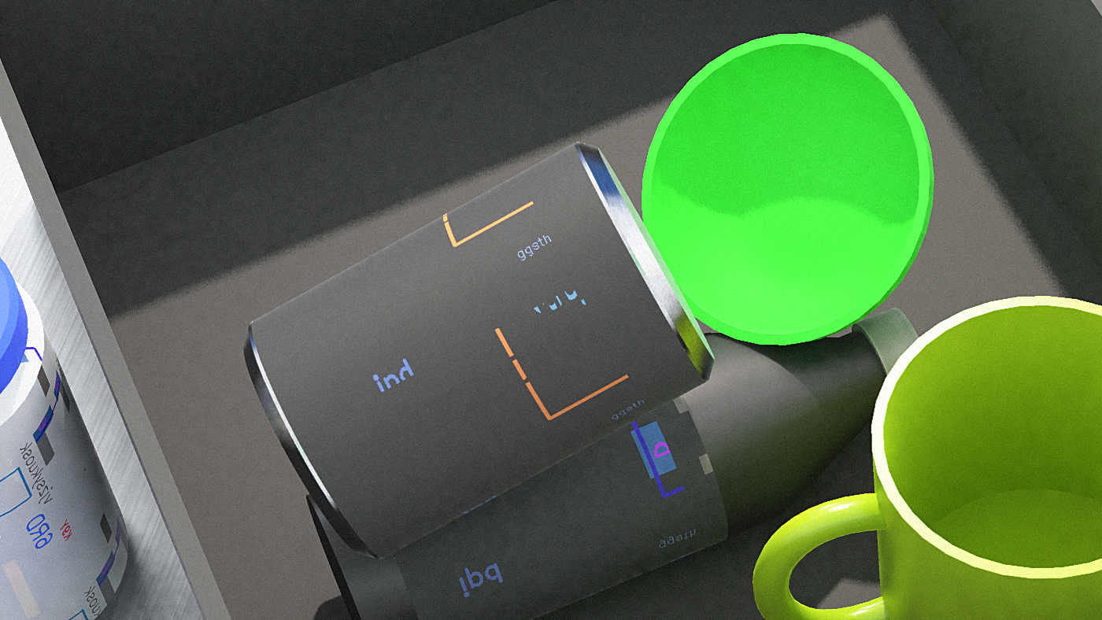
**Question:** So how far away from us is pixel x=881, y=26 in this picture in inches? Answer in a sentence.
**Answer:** Pixel x=881, y=26 is at a depth of 43.0 inches.

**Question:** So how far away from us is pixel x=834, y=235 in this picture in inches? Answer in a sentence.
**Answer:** Pixel x=834, y=235 is at a depth of 38.5 inches.

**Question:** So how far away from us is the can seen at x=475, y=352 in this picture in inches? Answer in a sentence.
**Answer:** The can seen at x=475, y=352 is at a depth of 34.3 inches.

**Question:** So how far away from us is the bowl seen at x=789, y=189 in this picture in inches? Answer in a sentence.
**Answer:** The bowl seen at x=789, y=189 is at a depth of 38.8 inches.

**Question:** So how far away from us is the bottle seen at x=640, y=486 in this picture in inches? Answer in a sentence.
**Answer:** The bottle seen at x=640, y=486 is at a depth of 37.1 inches.

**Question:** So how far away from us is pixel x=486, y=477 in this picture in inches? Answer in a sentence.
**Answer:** Pixel x=486, y=477 is at a depth of 35.0 inches.

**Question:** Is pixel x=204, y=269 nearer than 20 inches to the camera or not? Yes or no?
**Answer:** No

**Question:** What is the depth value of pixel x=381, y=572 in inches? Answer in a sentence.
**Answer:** Pixel x=381, y=572 lies at roughly 36.7 inches from the camera.

